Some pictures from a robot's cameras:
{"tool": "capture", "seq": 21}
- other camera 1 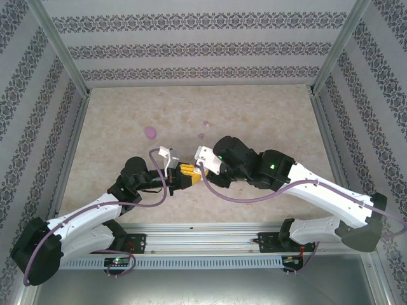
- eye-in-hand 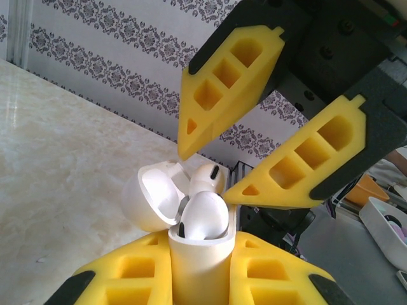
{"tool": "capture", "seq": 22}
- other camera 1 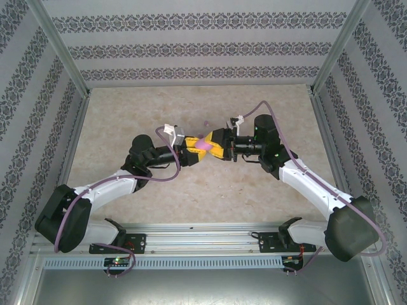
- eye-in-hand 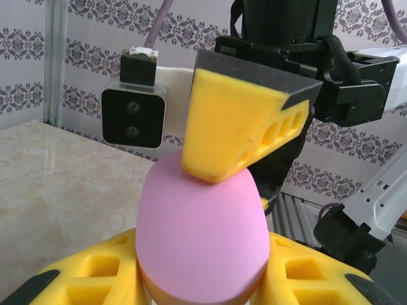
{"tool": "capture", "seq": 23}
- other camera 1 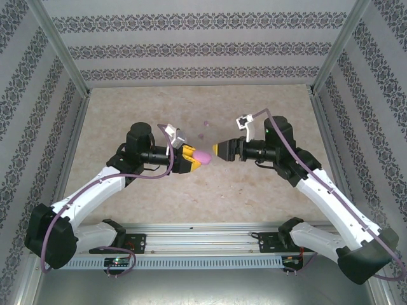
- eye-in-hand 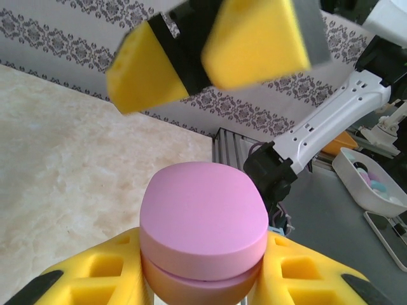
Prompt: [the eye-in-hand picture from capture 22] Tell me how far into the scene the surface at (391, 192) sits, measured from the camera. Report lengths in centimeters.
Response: 35.0 centimeters

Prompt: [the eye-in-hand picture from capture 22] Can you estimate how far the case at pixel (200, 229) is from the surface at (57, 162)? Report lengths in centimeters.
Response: 58.8 centimeters

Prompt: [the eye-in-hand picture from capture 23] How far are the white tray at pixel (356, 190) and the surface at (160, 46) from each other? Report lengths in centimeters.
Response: 75.4 centimeters

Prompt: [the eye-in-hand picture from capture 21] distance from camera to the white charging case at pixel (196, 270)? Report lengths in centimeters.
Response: 7.1 centimeters

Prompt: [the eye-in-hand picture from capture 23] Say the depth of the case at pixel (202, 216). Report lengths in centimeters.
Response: 7.1 centimeters

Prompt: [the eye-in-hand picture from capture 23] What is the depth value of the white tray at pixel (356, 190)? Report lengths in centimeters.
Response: 71.8 centimeters

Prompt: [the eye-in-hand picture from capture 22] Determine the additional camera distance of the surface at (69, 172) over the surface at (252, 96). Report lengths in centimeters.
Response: 46.4 centimeters

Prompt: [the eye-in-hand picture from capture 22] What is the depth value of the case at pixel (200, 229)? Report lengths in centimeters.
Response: 7.1 centimeters

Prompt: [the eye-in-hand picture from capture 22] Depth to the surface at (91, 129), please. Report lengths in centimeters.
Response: 78.0 centimeters

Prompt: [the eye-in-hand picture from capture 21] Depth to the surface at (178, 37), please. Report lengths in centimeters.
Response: 64.6 centimeters

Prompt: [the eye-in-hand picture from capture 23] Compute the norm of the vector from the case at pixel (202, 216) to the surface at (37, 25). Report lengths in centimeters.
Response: 76.3 centimeters

